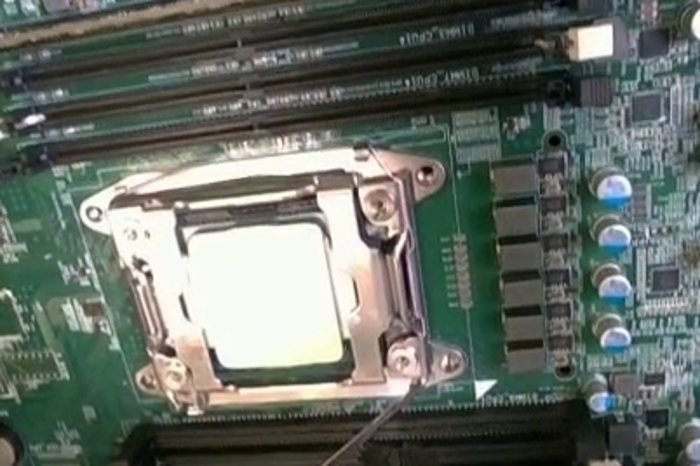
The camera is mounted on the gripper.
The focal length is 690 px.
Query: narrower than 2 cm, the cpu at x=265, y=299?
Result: No.
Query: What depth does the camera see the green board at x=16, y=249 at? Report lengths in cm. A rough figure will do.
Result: 20 cm.
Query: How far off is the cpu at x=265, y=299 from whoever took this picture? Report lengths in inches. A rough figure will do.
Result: 7 in.
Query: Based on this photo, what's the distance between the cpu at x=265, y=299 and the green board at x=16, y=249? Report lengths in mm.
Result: 79 mm.
